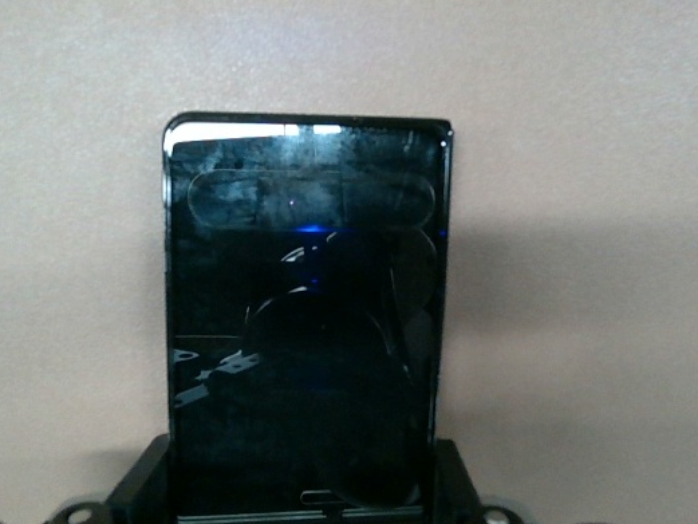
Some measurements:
camera range to the phone @ 306,311 (cm) = 13.4
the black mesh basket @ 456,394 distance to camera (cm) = can't see any black mesh basket
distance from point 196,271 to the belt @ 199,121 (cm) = not found
